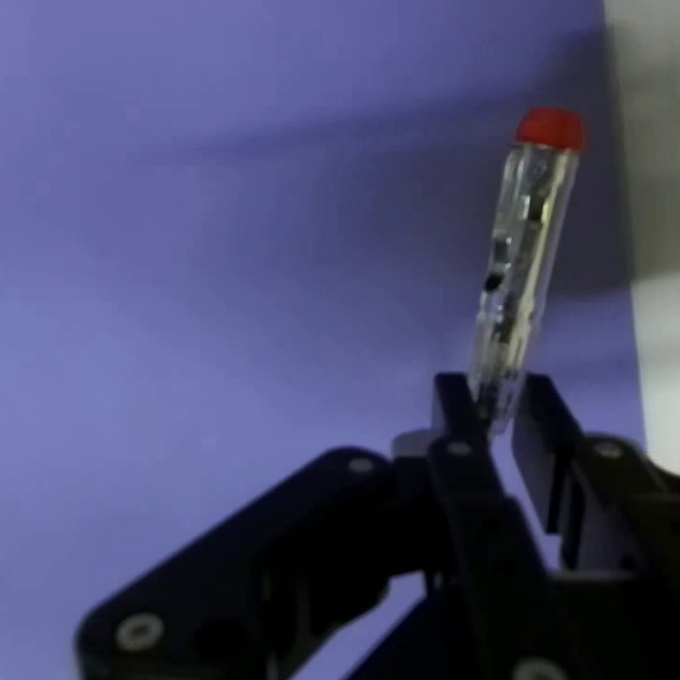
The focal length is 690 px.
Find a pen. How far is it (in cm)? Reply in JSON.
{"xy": [518, 269], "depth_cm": 16.4}
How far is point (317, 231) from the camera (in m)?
0.23
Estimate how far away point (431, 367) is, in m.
0.24
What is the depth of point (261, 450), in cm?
24.9
